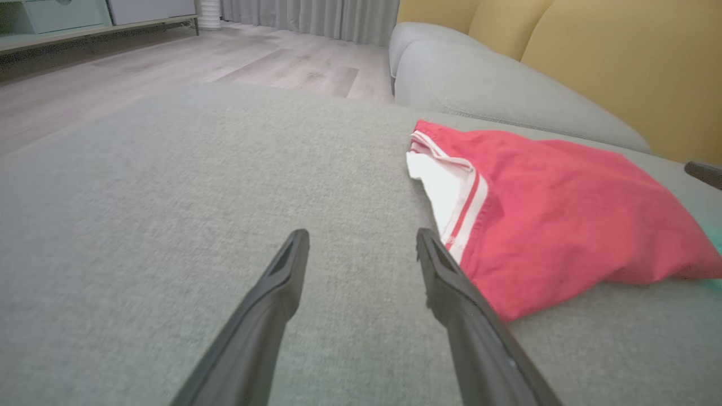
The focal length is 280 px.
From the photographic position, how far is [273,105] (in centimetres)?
33.9

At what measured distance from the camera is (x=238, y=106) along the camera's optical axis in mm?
324

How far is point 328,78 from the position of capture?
1.832 meters

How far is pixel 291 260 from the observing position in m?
0.087

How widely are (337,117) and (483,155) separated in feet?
0.568

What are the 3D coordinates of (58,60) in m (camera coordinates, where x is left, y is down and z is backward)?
(1.709, -0.882, -1.446)

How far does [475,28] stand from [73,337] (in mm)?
2736

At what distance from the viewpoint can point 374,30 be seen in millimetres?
3116

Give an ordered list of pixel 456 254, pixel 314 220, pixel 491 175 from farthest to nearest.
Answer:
pixel 491 175 → pixel 314 220 → pixel 456 254

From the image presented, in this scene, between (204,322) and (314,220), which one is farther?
(314,220)

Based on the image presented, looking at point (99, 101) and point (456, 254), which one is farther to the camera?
point (99, 101)

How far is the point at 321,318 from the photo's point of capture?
0.142 meters

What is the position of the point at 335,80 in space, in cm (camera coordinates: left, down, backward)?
(16.7, -88.9, -181.5)

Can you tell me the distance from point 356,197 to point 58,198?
0.674 ft

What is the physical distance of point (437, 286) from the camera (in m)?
0.082

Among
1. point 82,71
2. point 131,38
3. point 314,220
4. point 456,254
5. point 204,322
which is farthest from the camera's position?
point 131,38

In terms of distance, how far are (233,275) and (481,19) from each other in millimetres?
2603

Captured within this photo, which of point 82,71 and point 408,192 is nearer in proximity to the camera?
point 408,192

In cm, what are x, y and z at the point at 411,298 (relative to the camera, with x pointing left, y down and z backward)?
(-2.8, 4.7, -15.5)

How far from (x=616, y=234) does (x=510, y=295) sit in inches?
3.78

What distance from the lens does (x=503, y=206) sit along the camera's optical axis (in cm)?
19.4

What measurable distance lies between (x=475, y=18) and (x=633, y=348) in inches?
108.98

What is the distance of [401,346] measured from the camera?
13.7cm
